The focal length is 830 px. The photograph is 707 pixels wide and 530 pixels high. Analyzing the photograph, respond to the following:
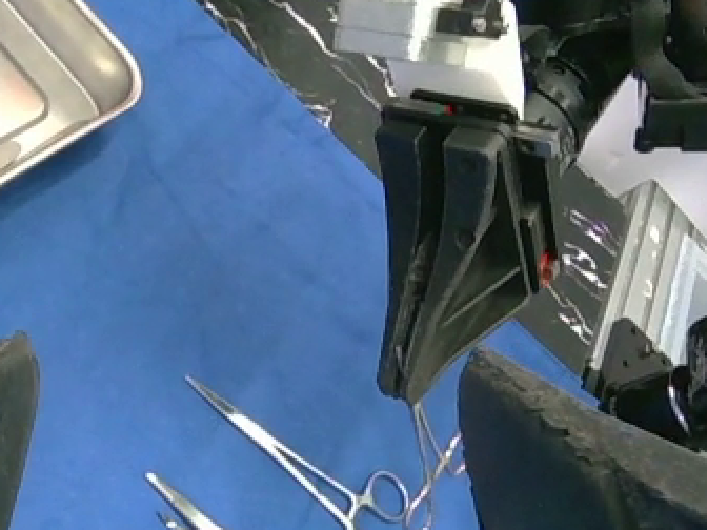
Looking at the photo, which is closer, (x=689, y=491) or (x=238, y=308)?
(x=689, y=491)

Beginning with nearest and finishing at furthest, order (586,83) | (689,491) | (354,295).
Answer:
(689,491) < (586,83) < (354,295)

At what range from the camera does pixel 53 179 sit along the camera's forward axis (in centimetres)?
45.2

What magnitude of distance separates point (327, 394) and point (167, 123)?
198 millimetres

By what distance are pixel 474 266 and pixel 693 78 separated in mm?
129

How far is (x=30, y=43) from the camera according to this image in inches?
18.97

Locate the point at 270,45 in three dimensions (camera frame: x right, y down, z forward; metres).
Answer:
(-0.063, -0.167, 0.623)

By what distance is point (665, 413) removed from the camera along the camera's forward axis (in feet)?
2.059

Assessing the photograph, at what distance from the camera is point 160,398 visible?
43.7 centimetres

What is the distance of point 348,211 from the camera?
22.91 inches

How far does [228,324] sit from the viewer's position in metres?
0.482

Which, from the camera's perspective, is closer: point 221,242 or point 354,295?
point 221,242

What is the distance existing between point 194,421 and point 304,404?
0.074 metres

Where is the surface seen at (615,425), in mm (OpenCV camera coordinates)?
(32, 20, 108)

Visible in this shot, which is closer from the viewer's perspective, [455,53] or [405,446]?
[455,53]

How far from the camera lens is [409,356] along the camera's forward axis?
1.208 feet

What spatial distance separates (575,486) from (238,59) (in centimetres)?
52.1

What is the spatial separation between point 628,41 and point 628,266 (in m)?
0.428

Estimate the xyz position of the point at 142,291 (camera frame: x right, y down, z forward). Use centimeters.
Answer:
(-11.9, 1.5, 45.6)

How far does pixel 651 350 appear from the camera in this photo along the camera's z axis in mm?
735

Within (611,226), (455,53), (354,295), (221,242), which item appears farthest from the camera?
(611,226)

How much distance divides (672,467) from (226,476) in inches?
14.76

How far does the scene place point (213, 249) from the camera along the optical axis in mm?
499
